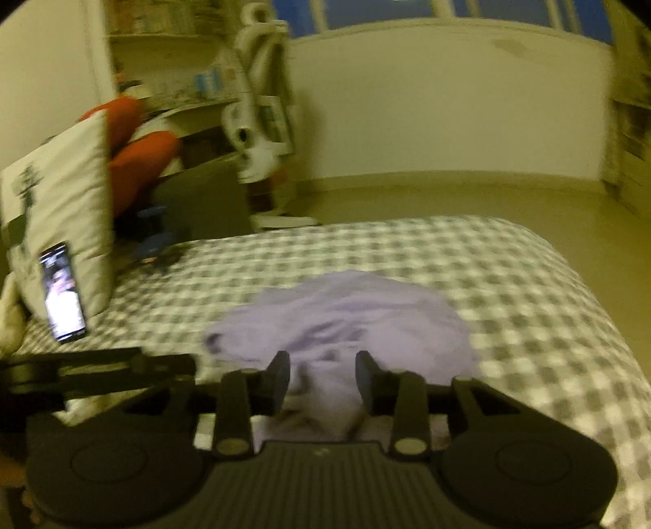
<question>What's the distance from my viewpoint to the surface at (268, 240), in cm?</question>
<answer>44.6 cm</answer>
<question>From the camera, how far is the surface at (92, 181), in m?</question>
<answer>0.354 m</answer>
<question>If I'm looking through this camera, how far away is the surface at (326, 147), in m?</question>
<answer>1.727 m</answer>
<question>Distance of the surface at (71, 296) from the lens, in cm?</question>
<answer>34.4 cm</answer>
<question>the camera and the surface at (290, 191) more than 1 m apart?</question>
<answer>yes</answer>
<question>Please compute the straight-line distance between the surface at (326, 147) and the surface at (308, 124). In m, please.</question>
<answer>0.186 m</answer>
